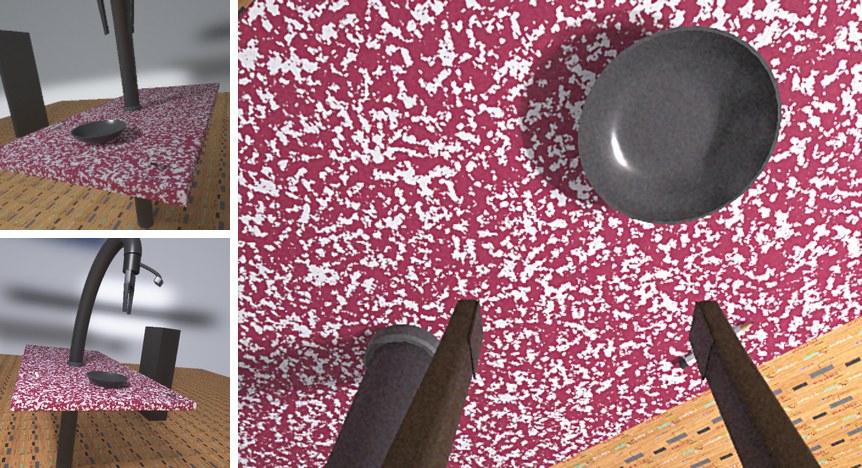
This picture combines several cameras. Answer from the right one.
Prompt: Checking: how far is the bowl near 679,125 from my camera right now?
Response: 16.9 inches

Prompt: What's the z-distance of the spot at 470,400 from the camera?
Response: 23.7 inches

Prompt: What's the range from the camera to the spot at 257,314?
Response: 20.9 inches

